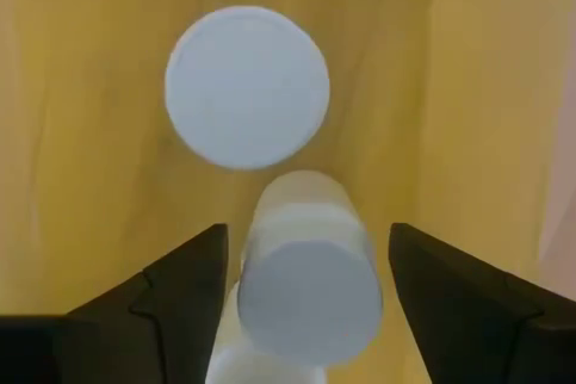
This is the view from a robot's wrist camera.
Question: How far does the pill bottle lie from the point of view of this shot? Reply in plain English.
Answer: Close to 9.2 cm.

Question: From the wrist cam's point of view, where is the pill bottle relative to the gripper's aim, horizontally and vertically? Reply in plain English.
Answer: 0.3 cm left and 0.1 cm down, roughly.

